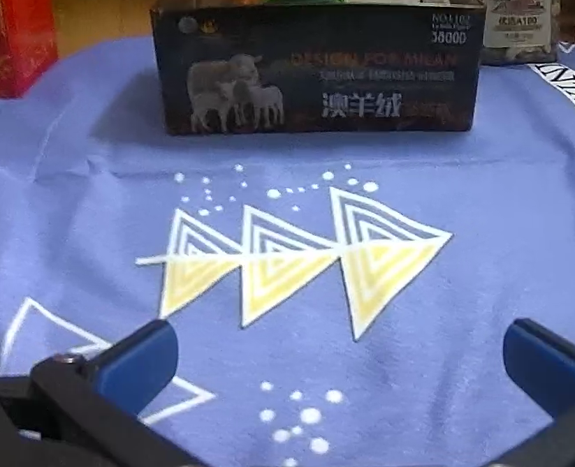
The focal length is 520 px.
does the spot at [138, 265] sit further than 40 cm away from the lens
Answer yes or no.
No.
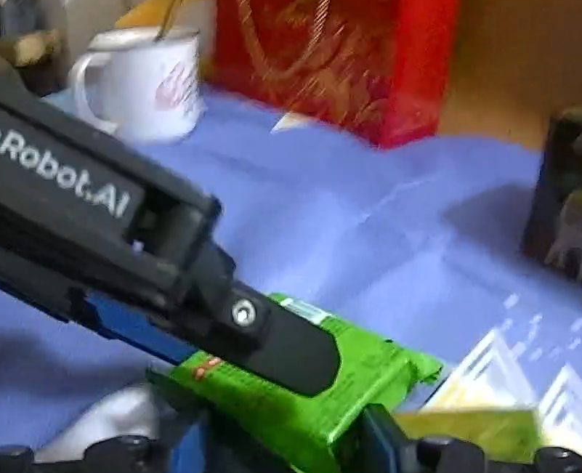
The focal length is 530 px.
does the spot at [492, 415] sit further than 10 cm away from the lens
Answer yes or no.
Yes.
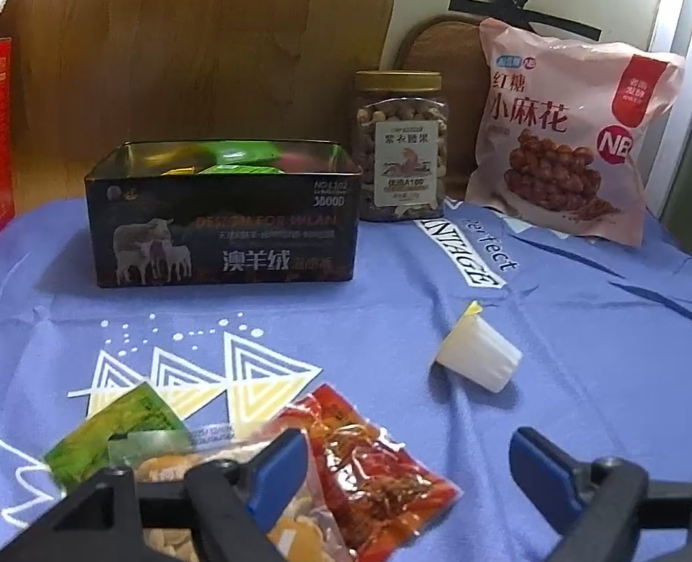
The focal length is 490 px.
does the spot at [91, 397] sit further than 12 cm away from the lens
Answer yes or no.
Yes.
